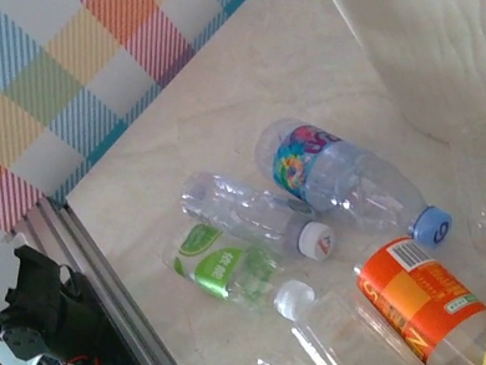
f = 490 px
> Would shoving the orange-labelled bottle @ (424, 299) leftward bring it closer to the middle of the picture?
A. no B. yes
B
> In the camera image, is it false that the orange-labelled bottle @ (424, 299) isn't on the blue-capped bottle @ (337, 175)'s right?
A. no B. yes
B
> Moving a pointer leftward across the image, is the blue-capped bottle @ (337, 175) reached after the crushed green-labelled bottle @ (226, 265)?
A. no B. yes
A
